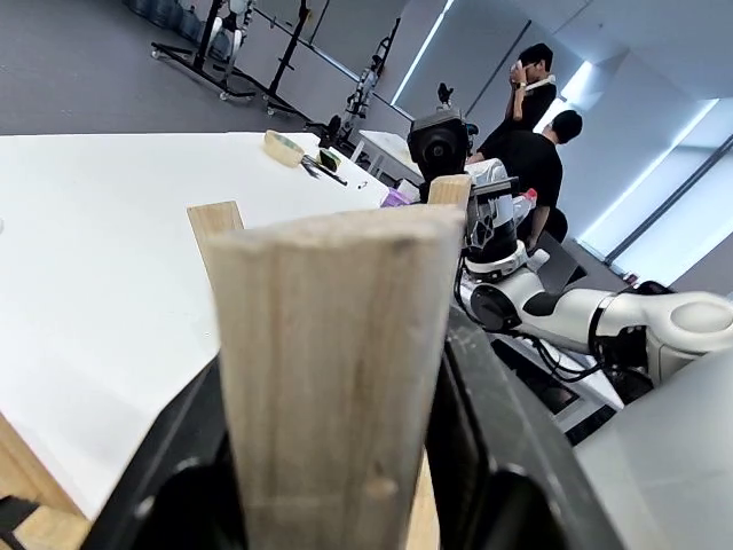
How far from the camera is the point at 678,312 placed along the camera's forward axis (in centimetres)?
33.6

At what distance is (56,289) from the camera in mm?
328

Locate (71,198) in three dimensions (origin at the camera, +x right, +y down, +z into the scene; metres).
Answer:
(-0.366, -0.117, 0.429)

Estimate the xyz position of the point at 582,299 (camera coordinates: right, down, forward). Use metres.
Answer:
(0.248, 0.007, 0.400)

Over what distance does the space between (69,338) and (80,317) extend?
0.027 metres

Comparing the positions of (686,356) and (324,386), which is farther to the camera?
(686,356)

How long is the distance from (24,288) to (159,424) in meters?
0.371

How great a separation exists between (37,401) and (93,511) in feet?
0.305

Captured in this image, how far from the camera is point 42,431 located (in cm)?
23.6

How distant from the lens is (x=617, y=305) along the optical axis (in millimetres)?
374

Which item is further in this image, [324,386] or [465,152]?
[465,152]

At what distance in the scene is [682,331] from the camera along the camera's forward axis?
0.323m

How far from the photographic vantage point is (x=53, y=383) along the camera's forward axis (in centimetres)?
26.5

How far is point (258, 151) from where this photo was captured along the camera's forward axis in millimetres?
937

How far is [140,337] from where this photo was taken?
1.115 feet

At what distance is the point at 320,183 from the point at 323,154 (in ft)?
0.714

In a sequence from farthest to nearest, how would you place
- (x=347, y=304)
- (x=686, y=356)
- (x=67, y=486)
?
(x=686, y=356), (x=67, y=486), (x=347, y=304)

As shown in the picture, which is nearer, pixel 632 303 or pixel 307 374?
pixel 307 374

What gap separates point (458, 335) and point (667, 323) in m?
0.378

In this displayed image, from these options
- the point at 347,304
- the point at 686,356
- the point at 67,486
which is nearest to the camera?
the point at 347,304

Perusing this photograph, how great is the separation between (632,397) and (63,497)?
0.504 m

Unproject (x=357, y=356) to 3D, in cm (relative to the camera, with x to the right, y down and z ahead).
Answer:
(-0.1, 1.0, 5.4)

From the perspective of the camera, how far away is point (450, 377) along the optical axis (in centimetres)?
6.3
